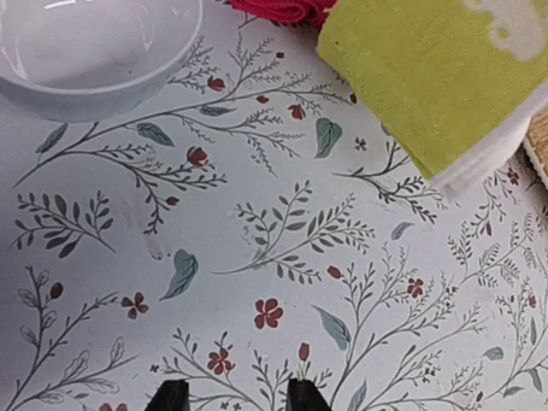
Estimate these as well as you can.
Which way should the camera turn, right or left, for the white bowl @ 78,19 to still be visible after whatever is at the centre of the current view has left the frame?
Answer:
Left.
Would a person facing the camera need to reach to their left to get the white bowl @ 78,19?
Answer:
No.
